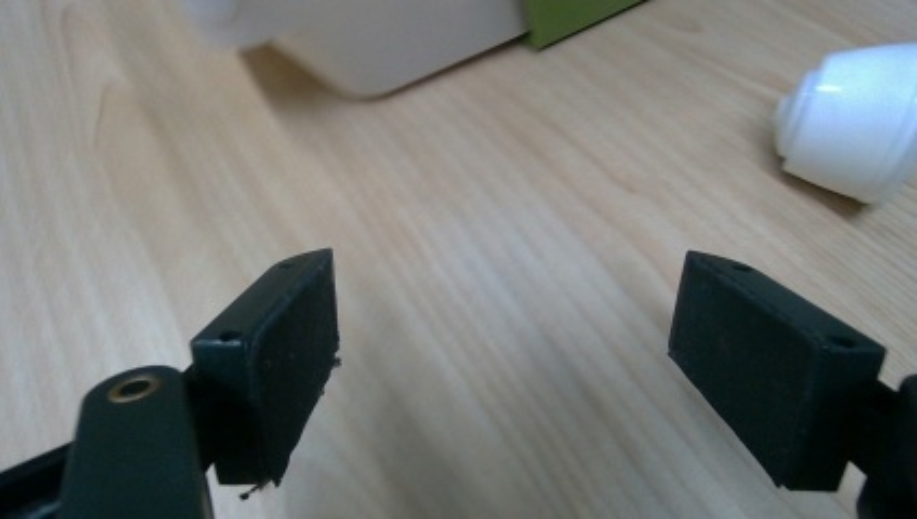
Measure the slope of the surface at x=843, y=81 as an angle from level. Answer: 37°.
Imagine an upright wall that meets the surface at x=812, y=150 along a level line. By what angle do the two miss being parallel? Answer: 1°.
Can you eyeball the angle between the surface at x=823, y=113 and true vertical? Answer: 27°.
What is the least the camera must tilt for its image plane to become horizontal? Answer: 31°.
